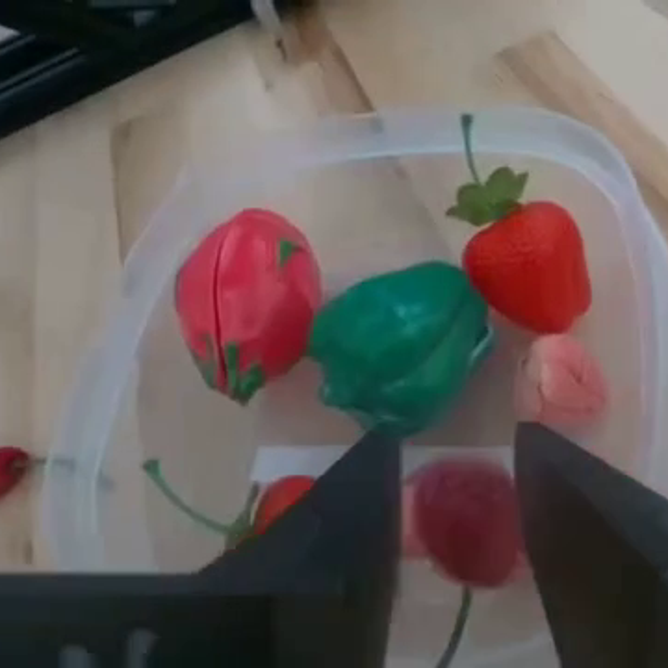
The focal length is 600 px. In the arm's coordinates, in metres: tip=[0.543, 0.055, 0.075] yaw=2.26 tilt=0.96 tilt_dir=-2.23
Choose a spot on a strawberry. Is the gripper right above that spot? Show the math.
Strawberry: pixel (531, 260)
Where the gripper would land: (524, 545)
Offset right in the image ≈ 0.014 m
Offset up in the image ≈ 0.074 m
Image right, in the arm's axes = (cos(yaw), sin(yaw)) = (cos(2.26), sin(2.26)) = (-0.636, 0.772)
Image up, in the arm's axes = (-sin(yaw), cos(yaw)) = (-0.772, -0.636)
Move = offset right × image right + offset up × image up = 0.014 × (-0.636, 0.772) + 0.074 × (-0.772, -0.636) = (-0.066, -0.036) m
Goal = tip + move = (0.543, 0.055) + (-0.066, -0.036) = (0.477, 0.019) m
Length of the move = √((-0.066)² + (-0.036)²) = 0.075 m
Lined up (within 0.02 m)? 0.075 ≥ 0.02, so no
